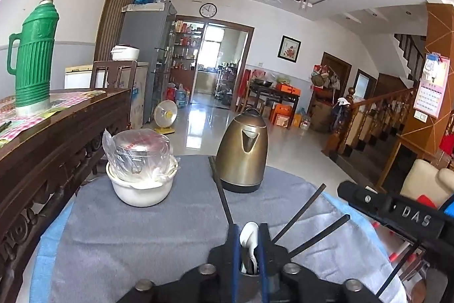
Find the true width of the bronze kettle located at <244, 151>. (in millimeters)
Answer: Looks like 138 mm.
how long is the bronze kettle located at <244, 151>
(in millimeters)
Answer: Approximately 242 mm.
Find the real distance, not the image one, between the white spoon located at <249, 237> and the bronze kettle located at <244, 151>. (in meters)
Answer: It comes to 0.427 m.
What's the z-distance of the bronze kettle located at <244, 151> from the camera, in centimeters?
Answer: About 53.8 cm from the camera.
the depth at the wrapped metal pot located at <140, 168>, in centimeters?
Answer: I'd estimate 38.2 cm.
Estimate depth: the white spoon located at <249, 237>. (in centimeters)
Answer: Looks like 12.5 cm.
